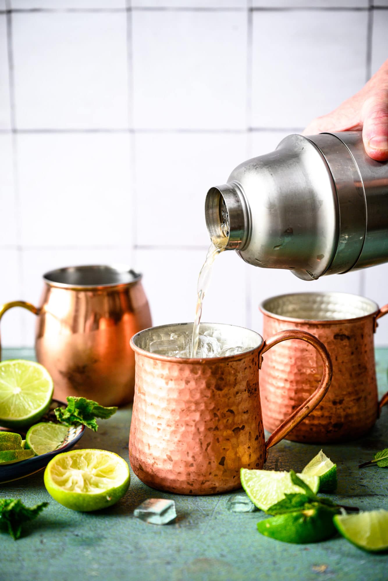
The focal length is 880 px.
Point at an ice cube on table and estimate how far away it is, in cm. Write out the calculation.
Pixel: (156, 511)
Edge pixels: (133, 512), (175, 511)
Size in the image = √((175 − 133)² + (512 − 511)²) = 42 px
Actual size ≈ 2.7 cm
Depth = focal length × actual size / size in the image = 880 × 2.7 / 42 = 56.6 cm
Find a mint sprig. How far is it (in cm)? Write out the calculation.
Pixel: (303, 500)
Edge pixels: (267, 508), (357, 508)
Size in the image = 357 − 267 = 90 px
Actual size ≈ 5.5 cm
Depth = focal length × actual size / size in the image = 880 × 5.5 / 90 = 53.8 cm
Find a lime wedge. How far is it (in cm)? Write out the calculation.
Pixel: (86, 478)
Edge pixels: (44, 480), (129, 478)
Size in the image = √((129 − 44)² + (480 − 478)²) = 85 px
Actual size ≈ 5.4 cm
Depth = focal length × actual size / size in the image = 880 × 5.4 / 85 = 55.9 cm
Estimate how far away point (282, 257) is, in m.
0.595
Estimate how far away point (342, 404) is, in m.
0.644
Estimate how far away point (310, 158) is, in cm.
58.8
